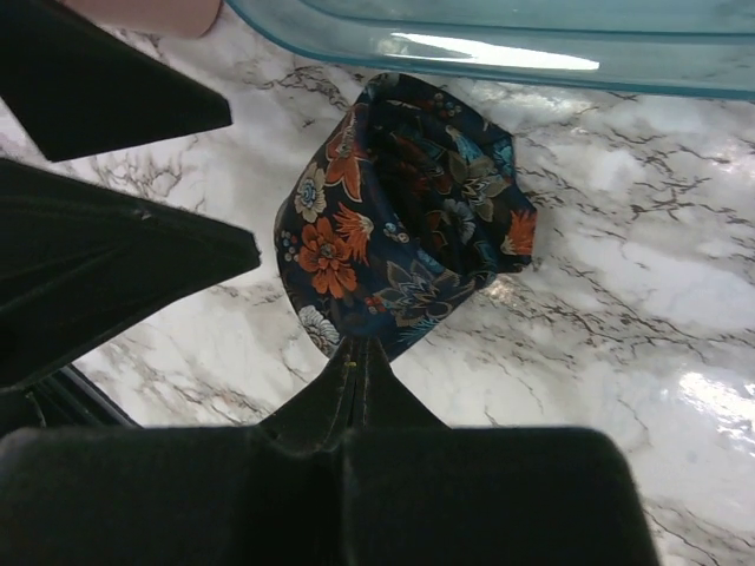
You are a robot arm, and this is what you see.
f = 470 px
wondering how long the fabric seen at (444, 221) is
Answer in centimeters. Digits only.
11.0

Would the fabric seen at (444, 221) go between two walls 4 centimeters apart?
nope

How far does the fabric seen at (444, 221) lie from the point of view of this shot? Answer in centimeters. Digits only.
18.9

